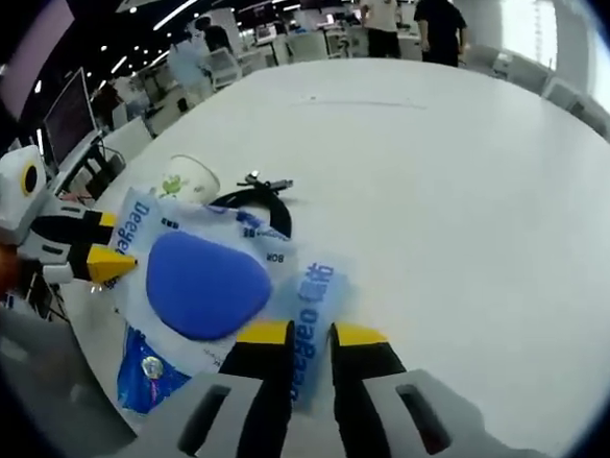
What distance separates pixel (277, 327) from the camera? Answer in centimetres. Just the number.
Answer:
9.5
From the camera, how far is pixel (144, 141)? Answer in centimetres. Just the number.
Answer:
148.0
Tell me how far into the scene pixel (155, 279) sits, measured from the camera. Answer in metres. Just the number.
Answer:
0.143
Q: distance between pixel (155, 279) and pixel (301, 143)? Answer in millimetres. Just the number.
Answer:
246
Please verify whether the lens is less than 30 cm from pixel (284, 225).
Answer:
Yes.
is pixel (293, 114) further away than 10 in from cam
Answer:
Yes.
